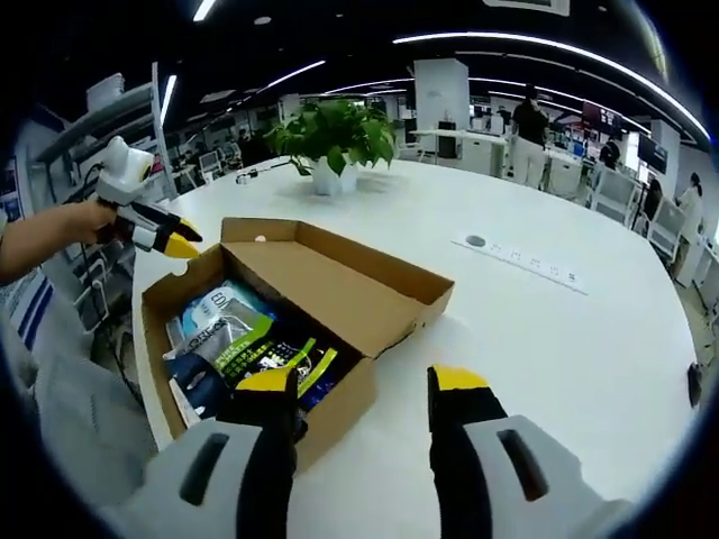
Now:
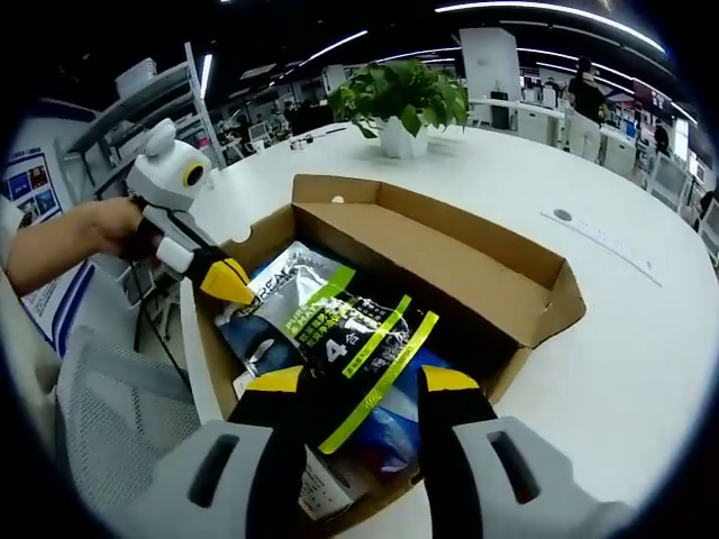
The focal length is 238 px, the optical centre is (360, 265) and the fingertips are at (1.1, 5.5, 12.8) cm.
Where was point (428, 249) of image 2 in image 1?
[323, 282]
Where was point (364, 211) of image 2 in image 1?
[281, 250]
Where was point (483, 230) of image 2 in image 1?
[382, 263]
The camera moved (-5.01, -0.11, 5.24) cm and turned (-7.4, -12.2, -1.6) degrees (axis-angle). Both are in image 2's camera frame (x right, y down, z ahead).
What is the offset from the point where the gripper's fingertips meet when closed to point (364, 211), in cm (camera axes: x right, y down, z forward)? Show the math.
Match in image 1: (281, 250)
Lens distortion: too large to triangulate
Depth ≈ 31.4 cm
Right of the camera ≈ 0.5 cm
Down from the camera ≈ -7.3 cm
Offset = (right, down, depth) - fingertips = (0.5, -7.3, 31.4) - (1.1, 5.5, 12.8) = (-0.6, -12.8, 18.6) cm
Would the fingertips close on that exact spot? no
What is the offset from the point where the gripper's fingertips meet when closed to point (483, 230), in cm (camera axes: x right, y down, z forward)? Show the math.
Match in image 1: (382, 263)
Lens distortion: too large to triangulate
Depth ≈ 25.1 cm
Right of the camera ≈ 14.4 cm
Down from the camera ≈ -4.1 cm
Offset = (right, down, depth) - fingertips = (14.4, -4.1, 25.1) - (1.1, 5.5, 12.8) = (13.3, -9.6, 12.3) cm
Would the fingertips close on that exact spot? no
